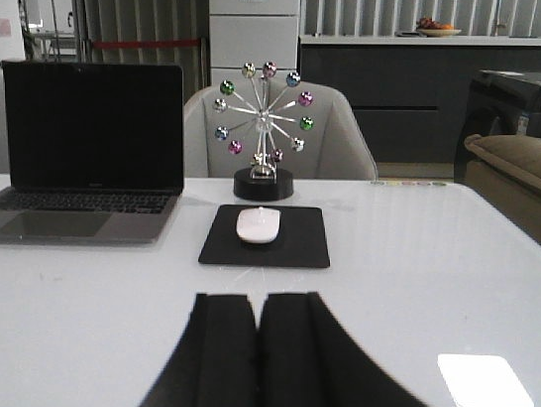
[INFO] distance from camera to the point at (106, 81): 31.3 inches
[INFO] the point at (150, 152) ↔ the point at (337, 347) distance: 30.1 inches
[INFO] sensor-to-point at (76, 325) distance: 18.7 inches
[INFO] sensor-to-point at (337, 347) distance: 3.7 inches
[INFO] more remote of the point at (150, 152) and the point at (227, 371): the point at (150, 152)
[INFO] the point at (445, 267) depth estimate: 24.0 inches
[INFO] the point at (119, 250) depth from viewpoint: 24.7 inches
[INFO] measured distance the point at (119, 250) to the point at (106, 81): 12.6 inches
